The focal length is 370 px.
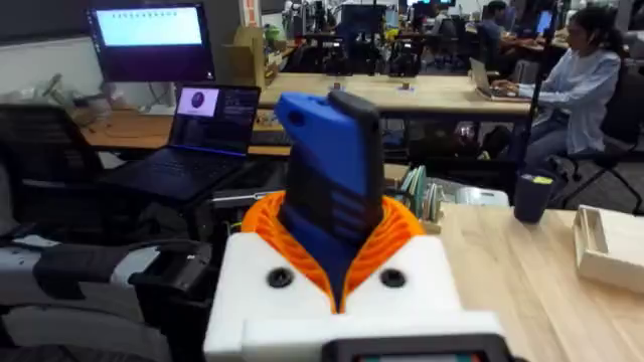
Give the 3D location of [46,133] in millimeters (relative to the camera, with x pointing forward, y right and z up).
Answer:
(1348, -1027, 155)

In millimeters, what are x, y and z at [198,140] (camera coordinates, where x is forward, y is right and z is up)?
(1096, -381, 105)

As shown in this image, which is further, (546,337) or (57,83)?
(57,83)

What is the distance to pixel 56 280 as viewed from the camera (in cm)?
35.7

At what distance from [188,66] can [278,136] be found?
2.216ft

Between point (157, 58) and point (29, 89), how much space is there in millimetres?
713

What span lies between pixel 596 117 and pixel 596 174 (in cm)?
54.3

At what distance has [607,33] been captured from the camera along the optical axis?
84.74 inches

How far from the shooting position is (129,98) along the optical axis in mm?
2015

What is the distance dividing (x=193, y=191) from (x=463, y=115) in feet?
5.82

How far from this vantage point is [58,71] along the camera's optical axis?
6.862ft

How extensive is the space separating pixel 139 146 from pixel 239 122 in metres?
0.66

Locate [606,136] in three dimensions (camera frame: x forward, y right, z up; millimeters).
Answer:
(2588, 1971, 277)

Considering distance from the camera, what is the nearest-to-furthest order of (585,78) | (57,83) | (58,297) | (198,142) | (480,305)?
(58,297)
(480,305)
(198,142)
(57,83)
(585,78)

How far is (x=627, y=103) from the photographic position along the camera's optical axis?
8.242 ft

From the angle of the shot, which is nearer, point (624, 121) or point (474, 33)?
point (624, 121)

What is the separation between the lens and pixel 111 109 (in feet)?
6.39

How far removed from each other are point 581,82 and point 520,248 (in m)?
2.08

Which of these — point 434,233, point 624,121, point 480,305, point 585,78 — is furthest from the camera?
point 624,121

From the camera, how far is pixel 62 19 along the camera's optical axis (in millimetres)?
2106

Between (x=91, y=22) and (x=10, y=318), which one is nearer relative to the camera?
(x=10, y=318)

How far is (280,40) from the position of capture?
458.4cm

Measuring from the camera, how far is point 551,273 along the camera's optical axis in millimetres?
660
